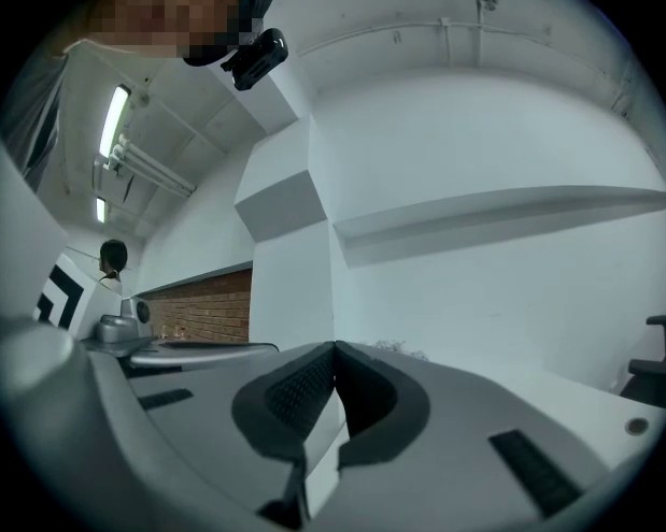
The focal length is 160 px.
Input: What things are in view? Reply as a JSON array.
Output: ["gripper jaws", "white walls", "brick wall", "ceiling lights", "pipes", "person with dark hair", "black and white chevron pattern", "black object at the right edge"]
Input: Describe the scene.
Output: A fisheye view looks past a grey gripper with black-lined jaws into a white-walled indoor room. There is a brick wall section to the left, tube lights and pipes on the ceiling, and a dark-haired person in the background. Part of another person, with the skin area pixelated, is at the top left.
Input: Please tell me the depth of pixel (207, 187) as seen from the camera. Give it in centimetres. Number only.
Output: 152.7
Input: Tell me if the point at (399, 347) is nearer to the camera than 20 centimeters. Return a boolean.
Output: False
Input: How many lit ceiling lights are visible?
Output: Two lit ceiling lights are visible.
